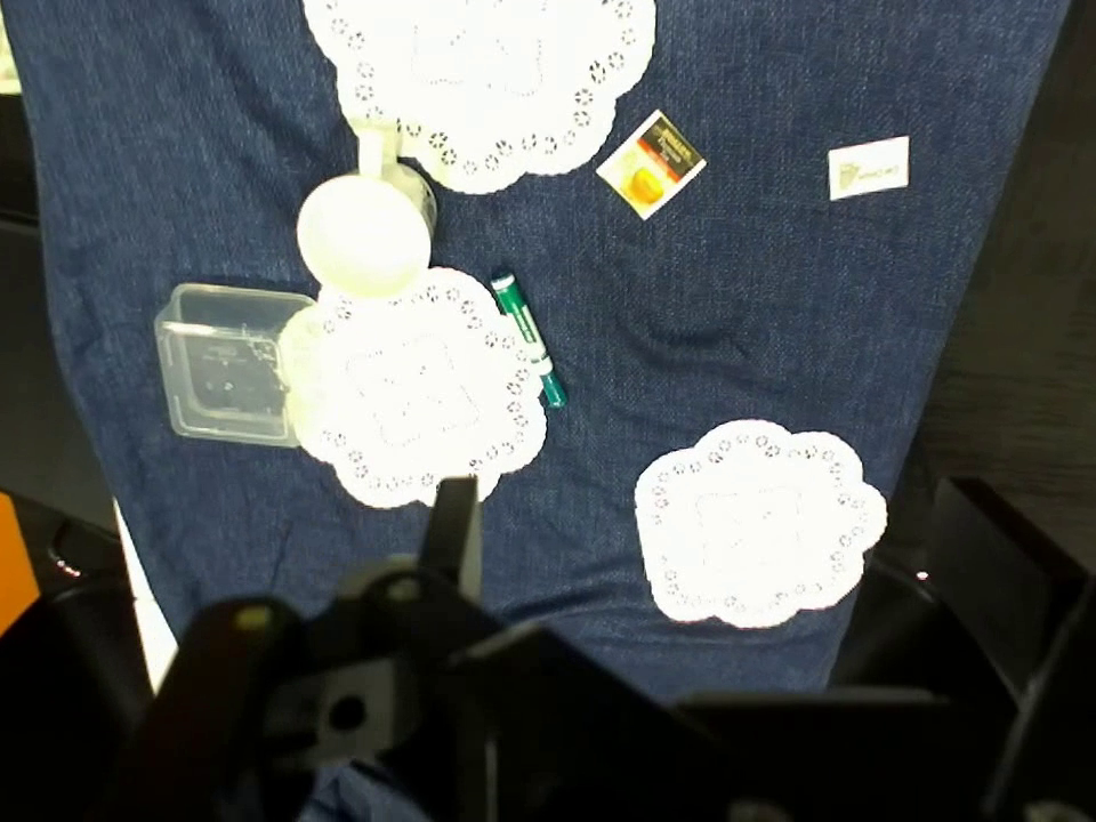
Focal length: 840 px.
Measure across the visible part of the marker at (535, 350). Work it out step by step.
Physical span ≈ 13.3 cm
Edge pixels: (499, 275), (562, 405)
Span in pixels = √((562 − 499)² + (405 − 275)²) = 144 px
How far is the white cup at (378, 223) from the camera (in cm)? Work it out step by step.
Physical span ≈ 9.0 cm
Edge pixels: (323, 183), (429, 260)
Span in pixels = √((429 − 323)² + (260 − 183)²) = 131 px
Distance = focal length × physical span ÷ span in pixels = 840 × 9.0 ÷ 131 = 57.7 cm
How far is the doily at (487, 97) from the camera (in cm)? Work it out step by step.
Physical span ≈ 21.1 cm
Edge pixels: (338, 97), (619, 97)
Span in pixels = 619 − 338 = 281 px
Distance = focal length × physical span ÷ span in pixels = 840 × 21.1 ÷ 281 = 63.1 cm
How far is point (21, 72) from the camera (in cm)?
64.8
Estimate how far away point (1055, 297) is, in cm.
143.1
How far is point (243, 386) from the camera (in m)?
0.710
